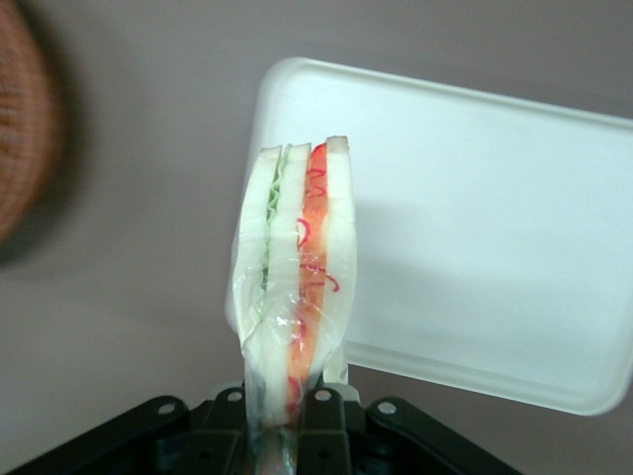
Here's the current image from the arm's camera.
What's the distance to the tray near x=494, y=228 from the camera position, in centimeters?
34.6 cm

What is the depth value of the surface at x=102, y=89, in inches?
14.1 in

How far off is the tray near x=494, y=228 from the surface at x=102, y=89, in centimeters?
38.5 cm

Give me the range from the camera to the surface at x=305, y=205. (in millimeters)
146 mm

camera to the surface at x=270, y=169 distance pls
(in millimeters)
162 mm

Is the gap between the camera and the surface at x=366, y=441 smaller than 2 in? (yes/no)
No

